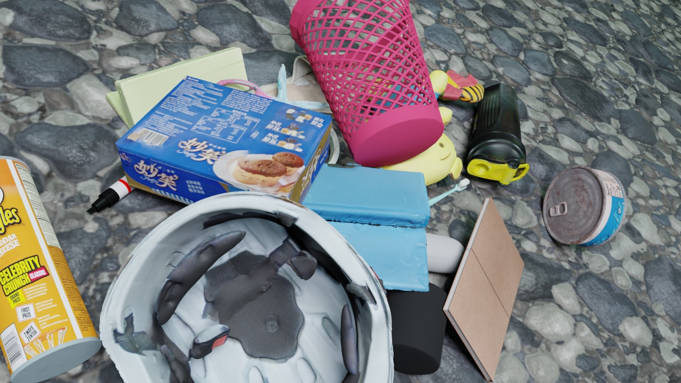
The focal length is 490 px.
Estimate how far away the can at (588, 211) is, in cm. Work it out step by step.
Edges: (542, 206), (625, 205)
Real size across the view ≈ 13.5 cm
Size in pixels = √((625 - 542)² + (206 - 205)²) = 83 px
Distance from the camera = focal length × real size / size in pixels = 490 × 13.5 / 83 = 79.7 cm
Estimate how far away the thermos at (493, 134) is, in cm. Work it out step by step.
Edges: (489, 86), (506, 185)
Real size across the view ≈ 17.8 cm
Size in pixels = √((506 - 489)² + (185 - 86)²) = 100 px
Distance from the camera = focal length × real size / size in pixels = 490 × 17.8 / 100 = 87.2 cm
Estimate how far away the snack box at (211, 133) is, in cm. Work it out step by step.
Edges: (131, 126), (315, 176)
Real size across the view ≈ 23.0 cm
Size in pixels = √((315 - 131)² + (176 - 126)²) = 191 px
Distance from the camera = focal length × real size / size in pixels = 490 × 23.0 / 191 = 59.0 cm
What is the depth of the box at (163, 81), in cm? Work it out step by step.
Edges: (111, 107), (242, 53)
Real size across the view ≈ 19.9 cm
Size in pixels = √((242 - 111)² + (107 - 53)²) = 142 px
Distance from the camera = focal length × real size / size in pixels = 490 × 19.9 / 142 = 68.7 cm
